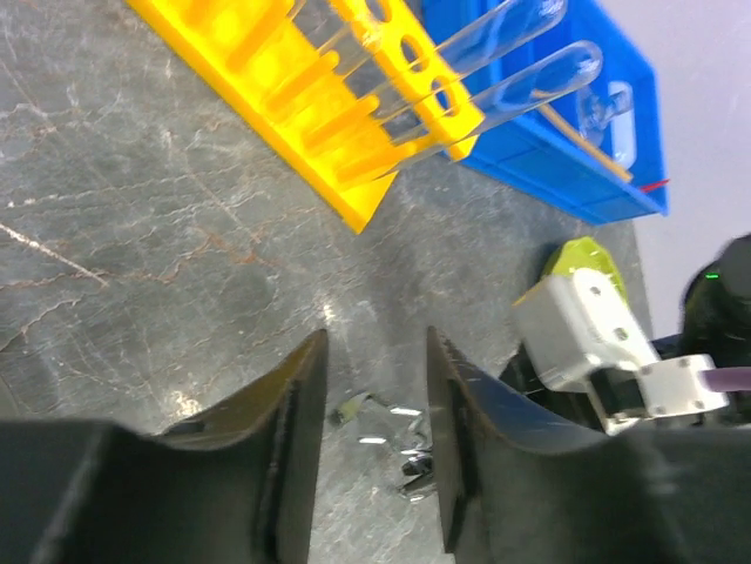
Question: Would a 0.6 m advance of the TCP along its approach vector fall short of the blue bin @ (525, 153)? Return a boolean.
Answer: False

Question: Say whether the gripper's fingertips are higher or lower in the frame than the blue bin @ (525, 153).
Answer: Lower.

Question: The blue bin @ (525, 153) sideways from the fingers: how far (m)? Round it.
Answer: Right: 0.13 m.

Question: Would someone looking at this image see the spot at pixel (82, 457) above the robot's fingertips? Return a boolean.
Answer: False.

